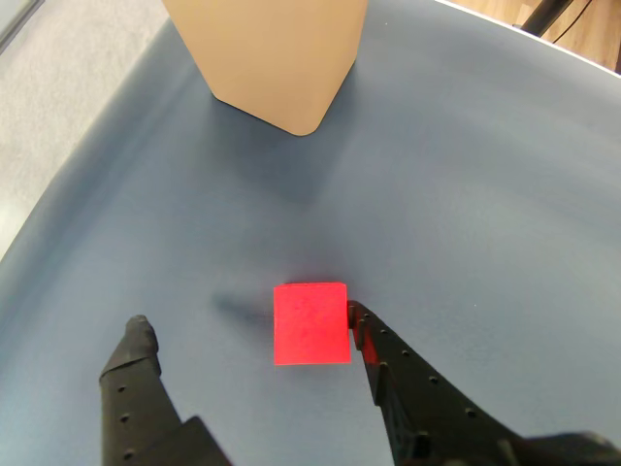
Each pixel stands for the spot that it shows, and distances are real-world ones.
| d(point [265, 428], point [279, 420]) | 1 centimeter |
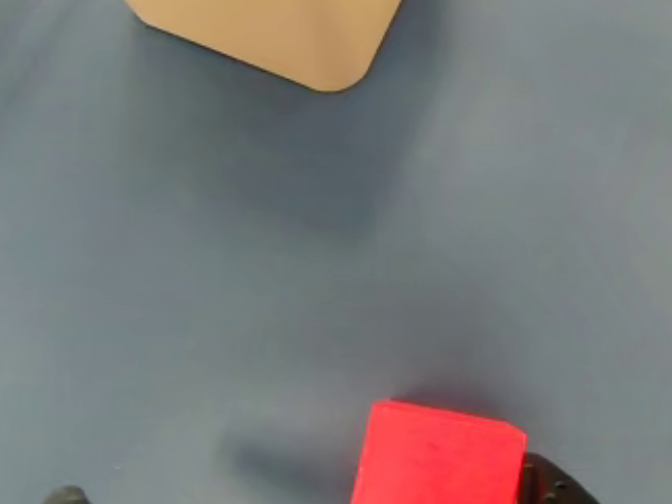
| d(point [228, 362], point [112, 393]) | 3 centimeters |
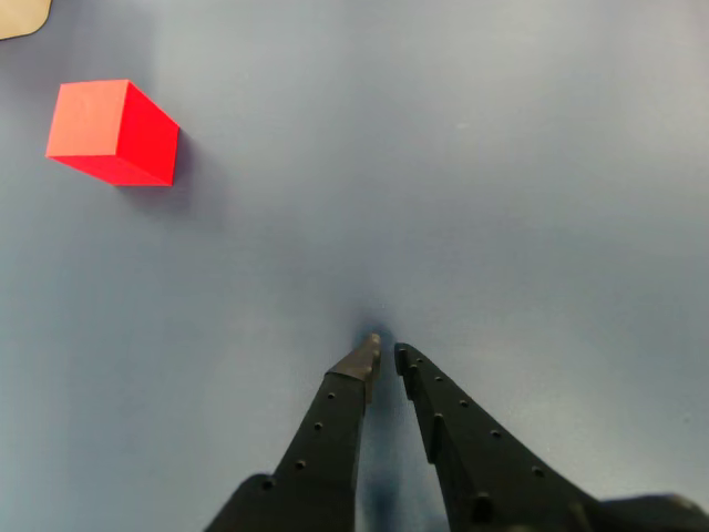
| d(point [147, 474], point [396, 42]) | 26 centimeters |
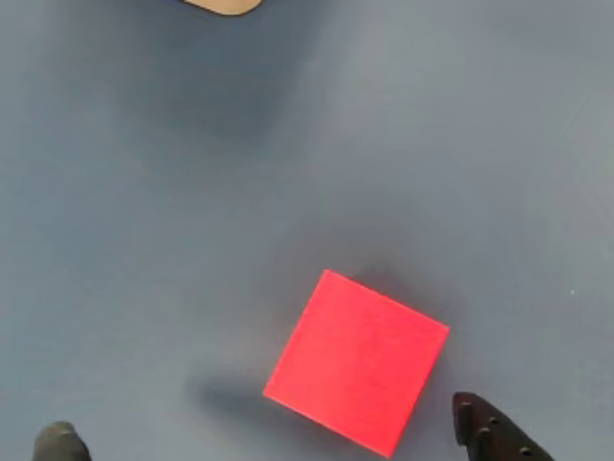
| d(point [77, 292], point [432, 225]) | 13 centimeters |
